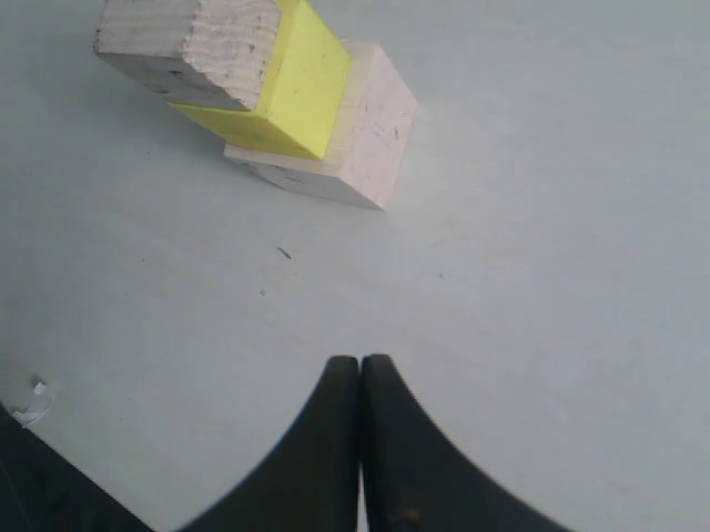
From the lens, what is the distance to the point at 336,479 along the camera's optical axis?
0.07 m

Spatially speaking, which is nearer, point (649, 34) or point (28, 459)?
point (649, 34)

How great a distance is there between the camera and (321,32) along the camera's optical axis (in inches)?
10.66

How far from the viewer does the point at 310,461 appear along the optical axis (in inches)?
2.95

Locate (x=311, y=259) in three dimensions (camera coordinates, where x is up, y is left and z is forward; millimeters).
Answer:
(-12, 30, 381)

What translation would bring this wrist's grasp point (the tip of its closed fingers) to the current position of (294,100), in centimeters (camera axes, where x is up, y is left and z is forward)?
(10.2, 3.0, 14.3)

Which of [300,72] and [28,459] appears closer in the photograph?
[300,72]

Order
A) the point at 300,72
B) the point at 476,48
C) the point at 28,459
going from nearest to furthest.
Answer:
the point at 300,72 → the point at 476,48 → the point at 28,459

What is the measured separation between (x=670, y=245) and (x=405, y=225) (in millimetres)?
150

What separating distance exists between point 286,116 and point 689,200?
0.22 metres

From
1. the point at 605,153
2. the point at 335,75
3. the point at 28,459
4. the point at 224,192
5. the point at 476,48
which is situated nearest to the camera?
the point at 335,75

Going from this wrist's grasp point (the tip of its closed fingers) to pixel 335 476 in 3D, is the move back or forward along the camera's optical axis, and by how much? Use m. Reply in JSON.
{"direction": "back", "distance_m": 0.048}

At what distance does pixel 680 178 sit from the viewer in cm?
29.9

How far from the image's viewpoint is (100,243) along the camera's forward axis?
0.47 m

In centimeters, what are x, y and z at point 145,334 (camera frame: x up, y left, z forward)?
(-7.1, 16.2, 42.8)

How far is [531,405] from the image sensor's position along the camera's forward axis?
12.11 inches

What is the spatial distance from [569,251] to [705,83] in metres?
0.12

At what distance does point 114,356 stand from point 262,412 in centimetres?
14.3

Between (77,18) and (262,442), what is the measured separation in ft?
1.44

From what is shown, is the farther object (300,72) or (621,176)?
(621,176)

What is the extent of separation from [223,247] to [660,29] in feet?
1.04

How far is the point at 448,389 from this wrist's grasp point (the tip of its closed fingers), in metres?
0.22

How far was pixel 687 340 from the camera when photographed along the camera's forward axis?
28.4 centimetres

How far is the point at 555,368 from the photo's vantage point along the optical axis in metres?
0.31

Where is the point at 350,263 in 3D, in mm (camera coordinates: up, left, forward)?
(-14, 2, 368)

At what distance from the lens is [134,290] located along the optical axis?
17.34 inches

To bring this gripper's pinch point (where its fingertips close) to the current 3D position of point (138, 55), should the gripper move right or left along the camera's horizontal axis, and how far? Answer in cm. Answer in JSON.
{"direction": "left", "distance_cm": 8.6}
